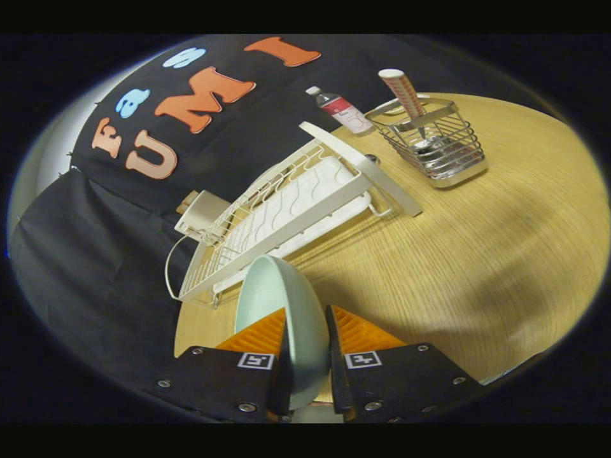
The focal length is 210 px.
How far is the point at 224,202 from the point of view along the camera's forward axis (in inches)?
28.67

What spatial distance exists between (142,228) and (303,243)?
1.010 meters

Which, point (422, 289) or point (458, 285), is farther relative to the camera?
point (422, 289)

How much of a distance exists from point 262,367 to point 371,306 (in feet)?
0.433

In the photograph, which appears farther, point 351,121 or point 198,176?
point 198,176

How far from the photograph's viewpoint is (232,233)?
552mm

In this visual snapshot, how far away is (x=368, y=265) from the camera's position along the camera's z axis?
199 millimetres

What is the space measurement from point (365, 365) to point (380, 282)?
125mm

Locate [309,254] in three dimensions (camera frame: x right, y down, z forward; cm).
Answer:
(0.5, 3.9, 28.0)

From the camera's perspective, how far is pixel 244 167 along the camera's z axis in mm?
763

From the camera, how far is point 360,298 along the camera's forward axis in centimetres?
18.2

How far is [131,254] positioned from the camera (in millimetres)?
758

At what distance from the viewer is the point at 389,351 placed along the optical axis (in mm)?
68

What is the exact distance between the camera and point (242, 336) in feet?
0.302

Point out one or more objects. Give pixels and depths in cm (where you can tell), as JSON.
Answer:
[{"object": "bottle", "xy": [342, 110], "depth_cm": 37.3}, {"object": "shiny wire basket", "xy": [441, 149]}, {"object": "white wire dish rack", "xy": [284, 216]}, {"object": "spoon", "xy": [406, 99]}]

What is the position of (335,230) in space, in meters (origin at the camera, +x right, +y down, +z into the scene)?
(0.038, 0.002, 0.266)

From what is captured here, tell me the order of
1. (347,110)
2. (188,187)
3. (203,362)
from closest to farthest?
(203,362) < (347,110) < (188,187)

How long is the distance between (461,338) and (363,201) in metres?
0.200
